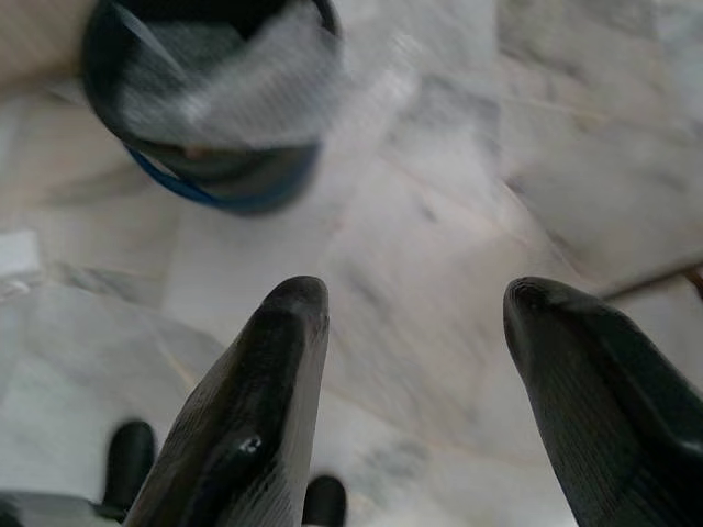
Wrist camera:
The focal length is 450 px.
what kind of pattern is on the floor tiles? grey marble-like veining
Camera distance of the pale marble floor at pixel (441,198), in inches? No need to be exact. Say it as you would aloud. thirty inches
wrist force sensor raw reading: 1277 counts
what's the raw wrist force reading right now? The wrist force sensor reads 1277 counts.
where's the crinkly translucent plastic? in the dark round bin
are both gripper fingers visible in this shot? Yes, both fingers are in view.
